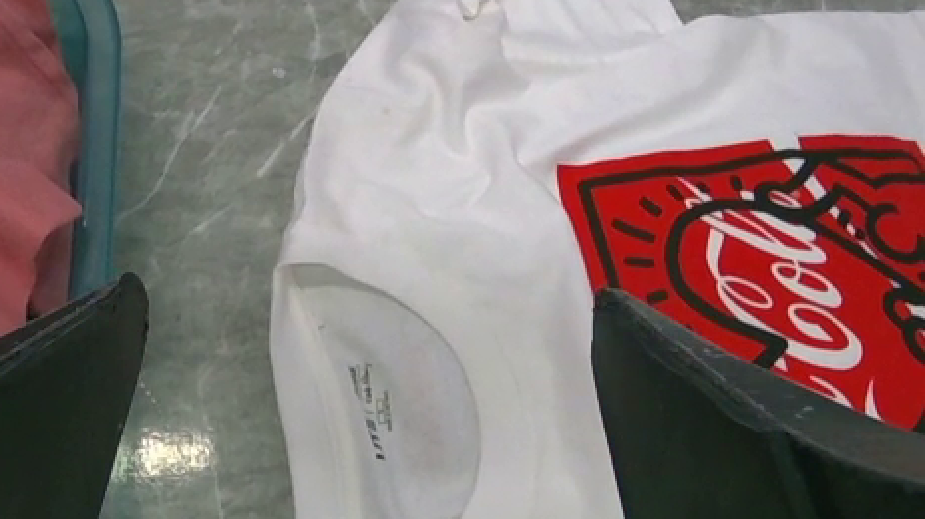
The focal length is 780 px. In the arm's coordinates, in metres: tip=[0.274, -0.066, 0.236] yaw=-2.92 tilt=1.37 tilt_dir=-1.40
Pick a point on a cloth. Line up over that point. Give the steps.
Cloth: pixel (808, 185)
Spot straight below the gripper: (265, 478)
Offset right in the picture: about 0.306 m
Offset up in the picture: about 0.179 m
Picture right, in the arm's axes = (cos(yaw), sin(yaw)) = (cos(-2.92), sin(-2.92)) = (-0.976, -0.220)
Picture up, in the arm's axes = (-sin(yaw), cos(yaw)) = (0.220, -0.976)
Move = offset right * picture right + offset up * picture up = 0.306 * (-0.976, -0.220) + 0.179 * (0.220, -0.976) = (-0.259, -0.242) m
New position = tip + move = (0.274, -0.066) + (-0.259, -0.242) = (0.015, -0.308) m
Distance to move = sqrt((-0.259)^2 + (-0.242)^2) = 0.354 m
Lined up before the move (within 0.02 m)? 0.354 >= 0.02, so no
